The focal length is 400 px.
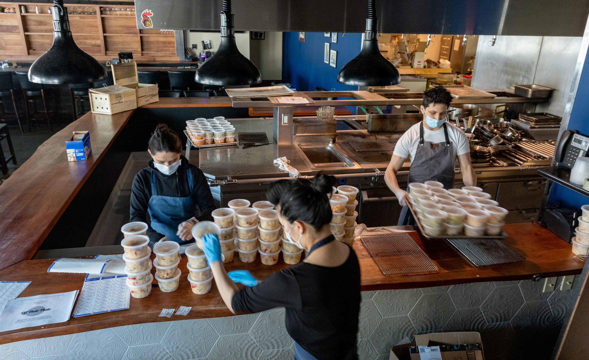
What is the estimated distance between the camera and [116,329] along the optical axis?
6.57 feet

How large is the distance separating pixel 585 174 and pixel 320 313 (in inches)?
75.3

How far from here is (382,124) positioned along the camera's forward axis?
4781mm

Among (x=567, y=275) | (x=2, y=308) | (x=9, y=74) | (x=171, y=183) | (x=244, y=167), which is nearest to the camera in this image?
(x=2, y=308)

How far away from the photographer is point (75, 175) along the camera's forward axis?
3.46m

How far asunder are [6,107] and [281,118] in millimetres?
8094

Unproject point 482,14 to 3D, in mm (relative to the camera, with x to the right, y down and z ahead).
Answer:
(1653, -1450, 3527)

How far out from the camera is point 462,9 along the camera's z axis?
3.46 meters

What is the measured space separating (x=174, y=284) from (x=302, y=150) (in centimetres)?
263

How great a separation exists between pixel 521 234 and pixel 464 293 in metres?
0.60

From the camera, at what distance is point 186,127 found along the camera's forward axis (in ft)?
19.0

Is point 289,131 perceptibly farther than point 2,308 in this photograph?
Yes

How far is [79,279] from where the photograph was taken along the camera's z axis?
80.4 inches

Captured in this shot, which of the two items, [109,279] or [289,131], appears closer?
[109,279]

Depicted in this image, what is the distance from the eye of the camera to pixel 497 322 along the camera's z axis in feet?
8.38

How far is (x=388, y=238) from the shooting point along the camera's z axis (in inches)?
100

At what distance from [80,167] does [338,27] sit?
2587mm

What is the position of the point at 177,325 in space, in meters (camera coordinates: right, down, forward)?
(-0.59, 0.74, 2.04)

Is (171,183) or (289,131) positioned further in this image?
(289,131)

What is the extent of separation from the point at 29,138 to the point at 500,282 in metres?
8.96

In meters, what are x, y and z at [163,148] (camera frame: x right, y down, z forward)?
(-0.85, -0.20, 2.59)

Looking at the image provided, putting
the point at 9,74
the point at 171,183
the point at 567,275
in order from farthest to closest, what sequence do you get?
the point at 9,74
the point at 171,183
the point at 567,275

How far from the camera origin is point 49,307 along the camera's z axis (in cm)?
183
